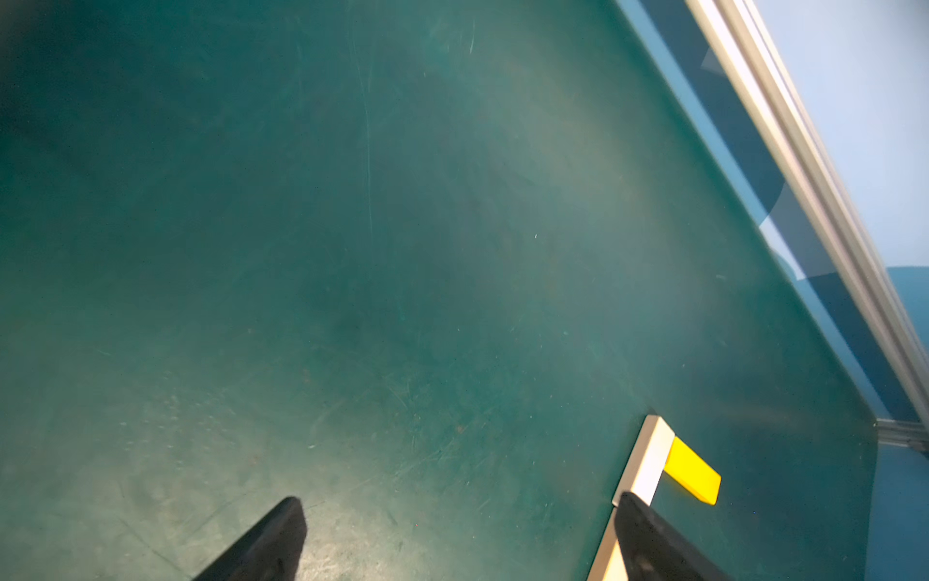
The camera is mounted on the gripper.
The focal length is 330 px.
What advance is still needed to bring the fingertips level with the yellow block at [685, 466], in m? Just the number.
0.152
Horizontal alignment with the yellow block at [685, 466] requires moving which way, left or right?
right
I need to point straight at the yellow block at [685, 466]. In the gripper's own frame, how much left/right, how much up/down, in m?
right 0.220, down 0.191
